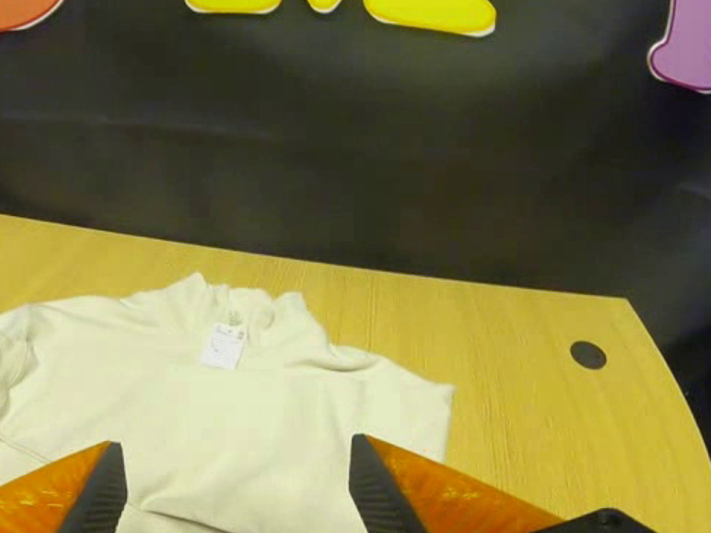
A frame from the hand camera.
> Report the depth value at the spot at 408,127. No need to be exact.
547 millimeters
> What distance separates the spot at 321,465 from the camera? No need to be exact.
369 millimeters
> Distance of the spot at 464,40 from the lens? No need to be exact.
477 millimeters
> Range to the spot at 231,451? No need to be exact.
360 millimeters
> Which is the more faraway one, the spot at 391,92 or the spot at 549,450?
the spot at 391,92
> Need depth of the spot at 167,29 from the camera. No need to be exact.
469 millimeters
